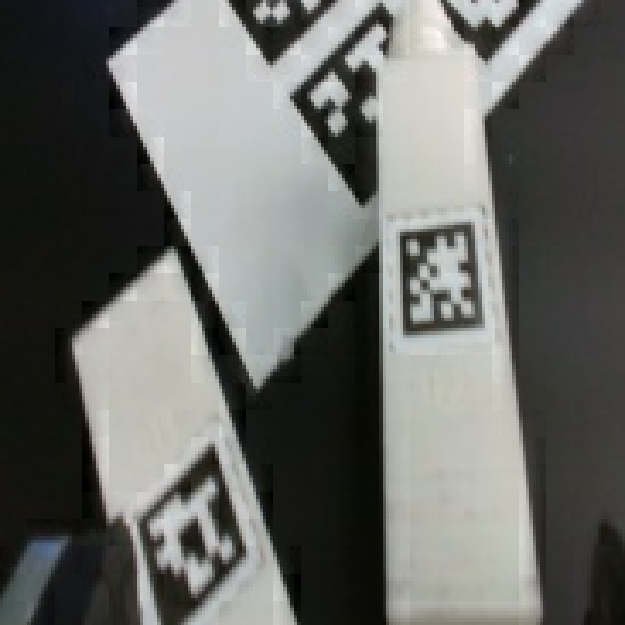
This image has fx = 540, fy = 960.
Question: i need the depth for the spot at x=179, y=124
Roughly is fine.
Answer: 22 centimeters

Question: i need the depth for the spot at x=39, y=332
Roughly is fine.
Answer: 20 centimeters

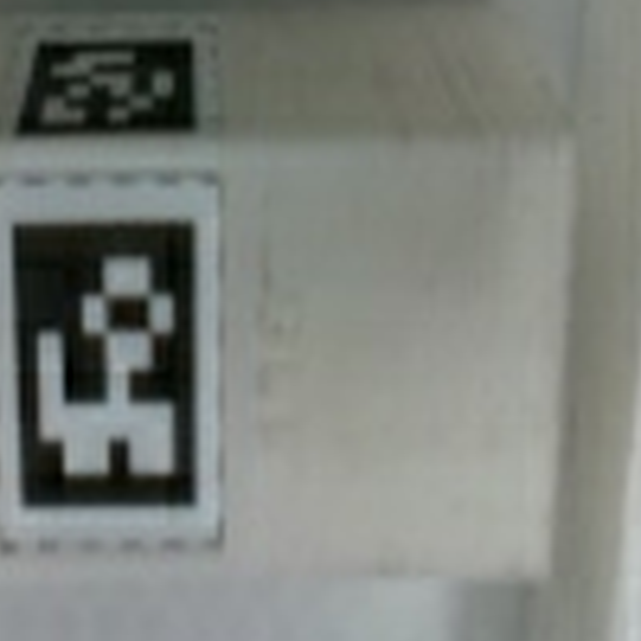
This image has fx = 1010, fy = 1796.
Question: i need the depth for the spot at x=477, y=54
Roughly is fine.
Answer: 13 centimeters

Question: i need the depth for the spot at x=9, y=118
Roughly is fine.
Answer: 11 centimeters

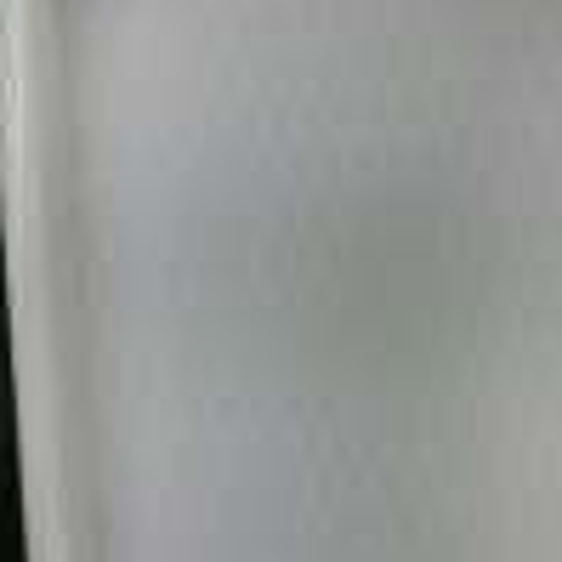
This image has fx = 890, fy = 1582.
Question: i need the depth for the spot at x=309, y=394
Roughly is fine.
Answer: 19 centimeters

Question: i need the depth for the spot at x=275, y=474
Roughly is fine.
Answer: 19 centimeters

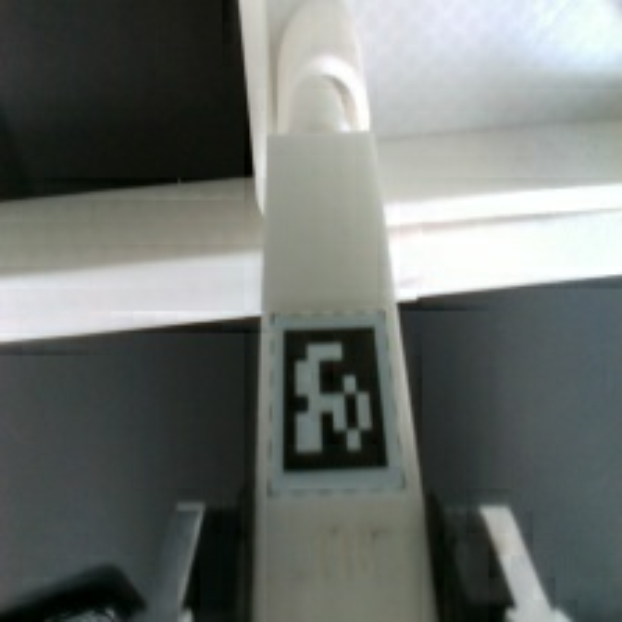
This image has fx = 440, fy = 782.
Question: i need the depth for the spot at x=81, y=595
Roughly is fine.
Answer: 34 centimeters

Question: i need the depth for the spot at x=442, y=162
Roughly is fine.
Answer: 18 centimeters

